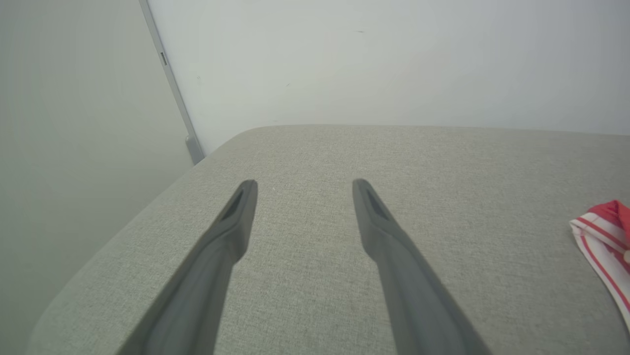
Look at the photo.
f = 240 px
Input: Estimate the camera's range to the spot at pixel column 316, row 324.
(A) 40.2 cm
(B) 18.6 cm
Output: B
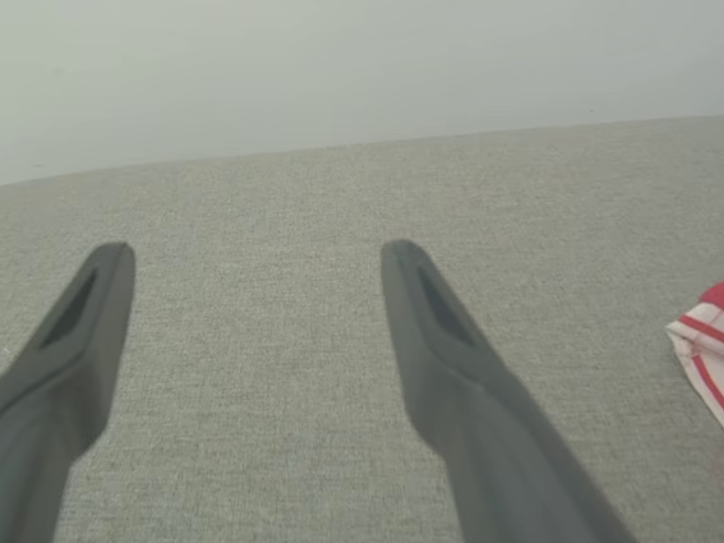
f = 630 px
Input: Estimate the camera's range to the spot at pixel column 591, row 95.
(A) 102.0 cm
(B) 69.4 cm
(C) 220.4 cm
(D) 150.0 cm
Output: B
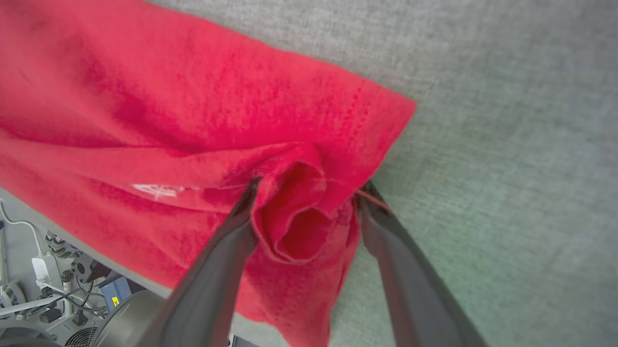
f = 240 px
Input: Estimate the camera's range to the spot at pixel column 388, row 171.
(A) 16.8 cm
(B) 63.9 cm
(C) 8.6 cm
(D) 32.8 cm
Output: C
